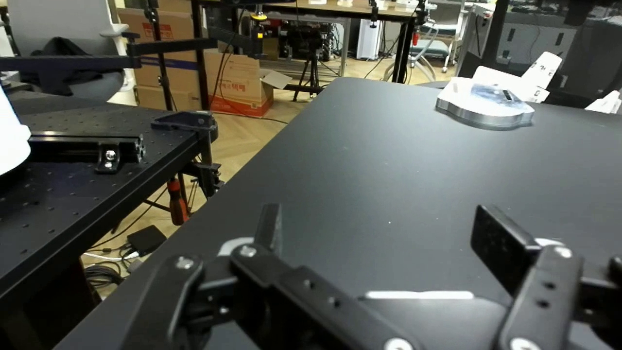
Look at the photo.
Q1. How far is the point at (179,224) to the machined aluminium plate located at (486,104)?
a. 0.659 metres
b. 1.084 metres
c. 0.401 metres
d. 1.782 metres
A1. a.

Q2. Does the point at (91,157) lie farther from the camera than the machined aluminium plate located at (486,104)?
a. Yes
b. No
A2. b.

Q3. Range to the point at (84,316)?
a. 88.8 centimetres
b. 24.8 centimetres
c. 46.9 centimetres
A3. c.

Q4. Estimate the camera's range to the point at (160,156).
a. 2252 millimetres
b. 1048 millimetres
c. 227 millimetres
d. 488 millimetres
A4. d.

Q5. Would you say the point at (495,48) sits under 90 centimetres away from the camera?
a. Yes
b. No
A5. b.

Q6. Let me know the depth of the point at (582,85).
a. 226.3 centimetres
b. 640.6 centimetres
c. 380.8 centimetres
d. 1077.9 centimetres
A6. a.

